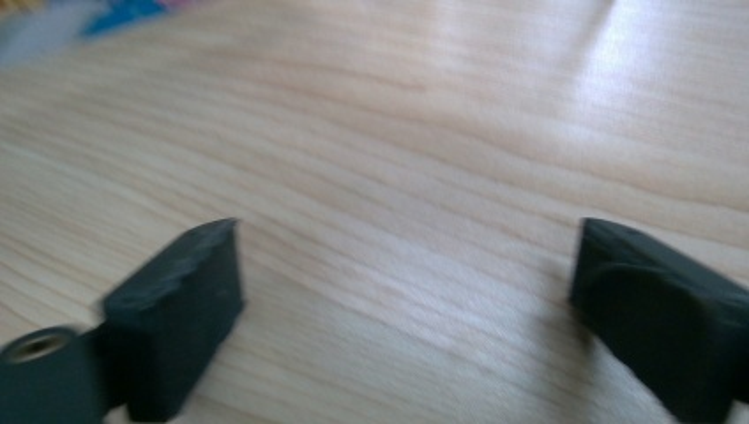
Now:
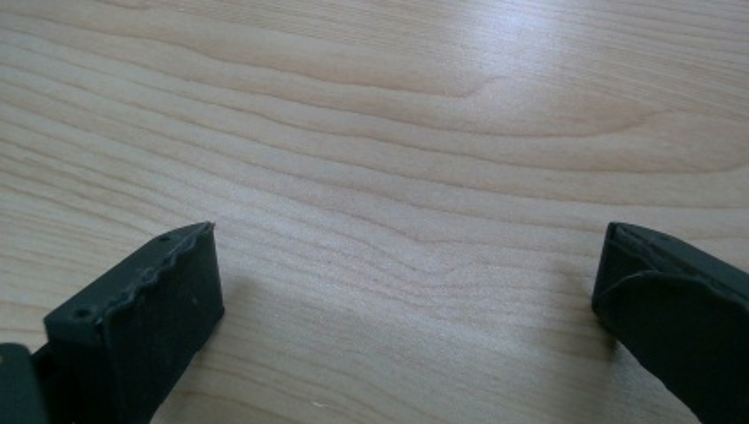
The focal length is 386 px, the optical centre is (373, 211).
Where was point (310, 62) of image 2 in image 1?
[630, 168]
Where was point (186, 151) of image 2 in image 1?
[518, 272]
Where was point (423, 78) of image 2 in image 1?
out of view
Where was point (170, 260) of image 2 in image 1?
on the gripper
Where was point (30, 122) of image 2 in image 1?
[334, 219]
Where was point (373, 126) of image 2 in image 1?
[741, 261]
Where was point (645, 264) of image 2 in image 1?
on the gripper
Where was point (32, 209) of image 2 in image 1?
[362, 331]
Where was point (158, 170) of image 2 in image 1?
[493, 295]
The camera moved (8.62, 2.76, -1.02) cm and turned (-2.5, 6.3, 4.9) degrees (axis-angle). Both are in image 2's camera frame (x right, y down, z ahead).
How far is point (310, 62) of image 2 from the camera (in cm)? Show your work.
In image 1: (630, 168)
Lens distortion: small
Corrected for the turn = (630, 168) rotated by (2.5, -6.3, -4.9) degrees = (569, 135)
Parallax in x = 569 − 310 = 259 px
Pixels from centre = 569 − 373 = 196 px
Depth = (focal length × move right − pixels from centre × move ahead) ÷ parallax = (386 × 8.62 − 196 × (-1.02)) ÷ 259 = (3327.32 − (-199.92)) ÷ 259 = 3527.24 ÷ 259 = 13.6 cm
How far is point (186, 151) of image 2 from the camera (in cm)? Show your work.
In image 1: (518, 272)
Lens distortion: small
Corrected for the turn = (518, 272) rotated by (2.5, -6.3, -4.9) degrees = (474, 243)
Parallax in x = 474 − 186 = 288 px
Pixels from centre = 474 − 373 = 101 px
Depth = (focal length × move right − pixels from centre × move ahead) ÷ parallax = (386 × 8.62 − 101 × (-1.02)) ÷ 288 = (3327.32 − (-103.02)) ÷ 288 = 3430.34 ÷ 288 = 11.9 cm
